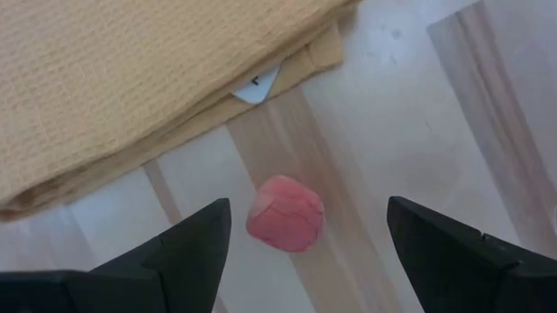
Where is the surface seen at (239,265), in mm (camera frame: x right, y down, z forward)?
(-18, 50, 133)

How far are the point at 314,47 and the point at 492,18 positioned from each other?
69 mm

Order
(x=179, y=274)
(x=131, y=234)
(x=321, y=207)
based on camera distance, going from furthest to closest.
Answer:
(x=131, y=234) > (x=321, y=207) > (x=179, y=274)

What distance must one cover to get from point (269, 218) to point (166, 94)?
0.199 ft

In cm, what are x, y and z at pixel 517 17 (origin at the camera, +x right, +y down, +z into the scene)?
(9.1, -5.3, 11.0)

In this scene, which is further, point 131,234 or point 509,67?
point 131,234

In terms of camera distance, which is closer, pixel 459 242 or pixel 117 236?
pixel 459 242

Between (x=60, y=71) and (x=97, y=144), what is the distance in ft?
0.111

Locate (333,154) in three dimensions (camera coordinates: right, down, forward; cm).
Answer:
(2.3, -0.1, 12.3)

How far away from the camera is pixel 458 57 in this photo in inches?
4.48

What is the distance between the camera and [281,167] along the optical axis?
0.126 m

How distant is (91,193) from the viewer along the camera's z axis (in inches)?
5.45

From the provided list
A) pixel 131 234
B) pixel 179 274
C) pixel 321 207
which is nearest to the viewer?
pixel 179 274

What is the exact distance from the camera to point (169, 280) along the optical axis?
61 mm

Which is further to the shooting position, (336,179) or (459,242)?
(336,179)

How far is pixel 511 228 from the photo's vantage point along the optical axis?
0.117m

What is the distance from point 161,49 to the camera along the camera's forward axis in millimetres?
111

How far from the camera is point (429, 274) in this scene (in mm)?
81

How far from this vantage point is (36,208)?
13.3 cm

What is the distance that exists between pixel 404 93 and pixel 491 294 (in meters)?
0.080

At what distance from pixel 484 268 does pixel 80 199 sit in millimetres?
159

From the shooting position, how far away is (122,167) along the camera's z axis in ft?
0.429

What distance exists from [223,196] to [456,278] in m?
0.092
